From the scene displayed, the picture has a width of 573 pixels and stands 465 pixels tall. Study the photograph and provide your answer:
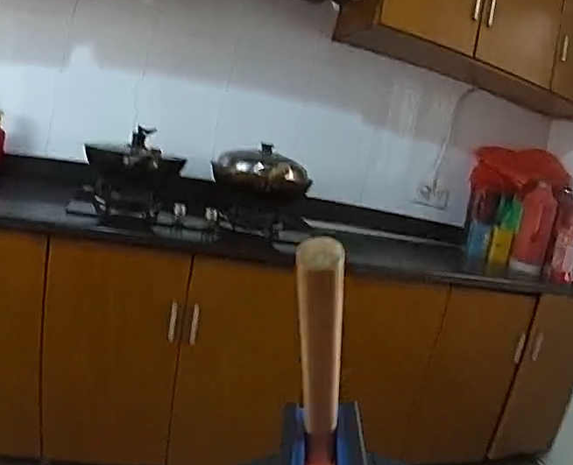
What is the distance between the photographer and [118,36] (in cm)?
174.4

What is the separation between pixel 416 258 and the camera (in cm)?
176.9

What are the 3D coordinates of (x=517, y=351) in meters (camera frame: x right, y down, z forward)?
(0.818, 0.412, 1.753)

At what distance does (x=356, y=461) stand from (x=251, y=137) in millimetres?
1892

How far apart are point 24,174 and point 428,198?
5.141 ft

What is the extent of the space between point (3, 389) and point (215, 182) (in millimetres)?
900

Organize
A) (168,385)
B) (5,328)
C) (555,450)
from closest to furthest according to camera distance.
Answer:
1. (5,328)
2. (168,385)
3. (555,450)

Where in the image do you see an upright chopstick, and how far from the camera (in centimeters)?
(320, 329), 9.1 centimeters

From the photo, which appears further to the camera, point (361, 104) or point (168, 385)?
point (361, 104)

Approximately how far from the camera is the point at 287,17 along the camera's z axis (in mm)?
1892

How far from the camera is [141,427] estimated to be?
144.1 centimetres

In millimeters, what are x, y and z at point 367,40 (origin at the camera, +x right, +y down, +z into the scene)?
(283, -698, 1849)

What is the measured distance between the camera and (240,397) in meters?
1.505

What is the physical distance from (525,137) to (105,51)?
70.58 inches

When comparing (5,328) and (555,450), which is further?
(555,450)

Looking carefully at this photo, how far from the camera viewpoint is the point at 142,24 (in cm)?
175.8

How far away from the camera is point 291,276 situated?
1470mm

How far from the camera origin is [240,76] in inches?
74.32
